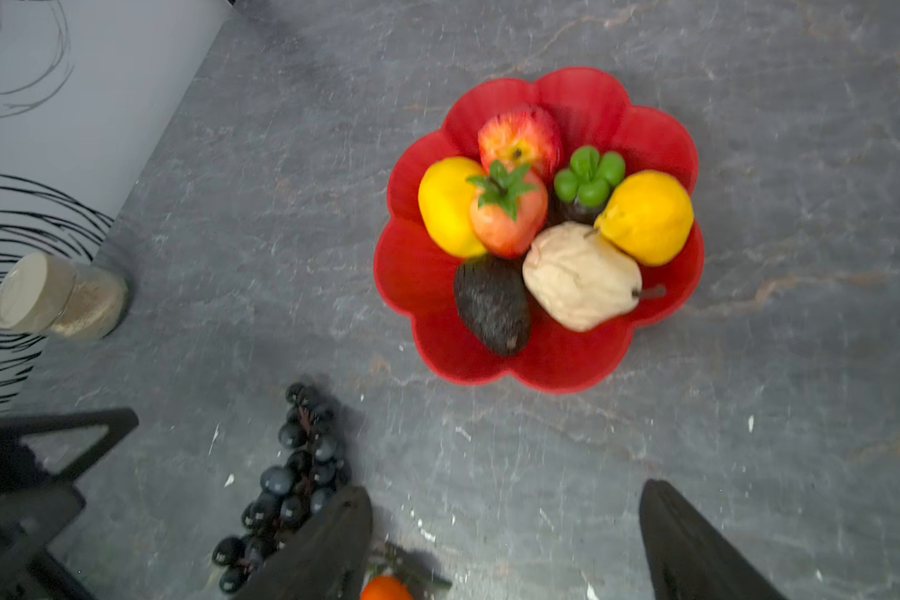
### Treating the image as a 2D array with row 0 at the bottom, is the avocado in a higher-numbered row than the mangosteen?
no

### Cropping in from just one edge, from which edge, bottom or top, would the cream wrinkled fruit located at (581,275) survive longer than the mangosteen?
top

